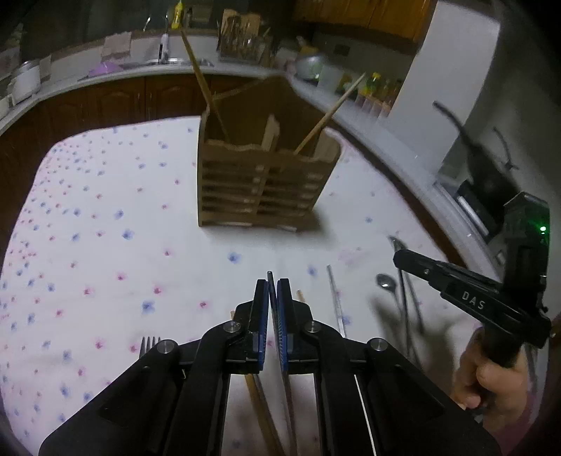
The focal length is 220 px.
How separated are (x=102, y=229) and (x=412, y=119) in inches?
40.35

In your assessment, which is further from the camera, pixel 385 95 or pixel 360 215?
pixel 385 95

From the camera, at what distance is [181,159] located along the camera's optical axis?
34.2 cm

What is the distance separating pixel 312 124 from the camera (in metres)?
0.242

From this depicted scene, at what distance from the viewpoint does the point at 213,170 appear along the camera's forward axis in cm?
20.7

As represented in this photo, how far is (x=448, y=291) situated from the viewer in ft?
0.380

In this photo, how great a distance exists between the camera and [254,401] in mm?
149

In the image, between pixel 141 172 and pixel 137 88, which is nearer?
pixel 141 172

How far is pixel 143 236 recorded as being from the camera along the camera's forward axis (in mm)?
230

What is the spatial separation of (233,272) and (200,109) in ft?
3.681

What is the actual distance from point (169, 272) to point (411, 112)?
98.2cm

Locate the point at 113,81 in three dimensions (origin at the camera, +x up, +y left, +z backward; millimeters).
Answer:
(751, 791, -676)

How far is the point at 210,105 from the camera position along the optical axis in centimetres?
19.3

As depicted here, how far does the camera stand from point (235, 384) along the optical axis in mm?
157

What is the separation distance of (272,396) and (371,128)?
809 millimetres

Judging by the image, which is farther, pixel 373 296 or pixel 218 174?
pixel 373 296

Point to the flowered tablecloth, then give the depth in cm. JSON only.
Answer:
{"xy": [105, 246], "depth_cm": 20.4}

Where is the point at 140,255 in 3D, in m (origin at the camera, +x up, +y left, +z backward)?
(-0.028, 0.147, -0.214)

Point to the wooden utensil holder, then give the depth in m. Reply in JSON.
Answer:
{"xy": [263, 186], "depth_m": 0.233}
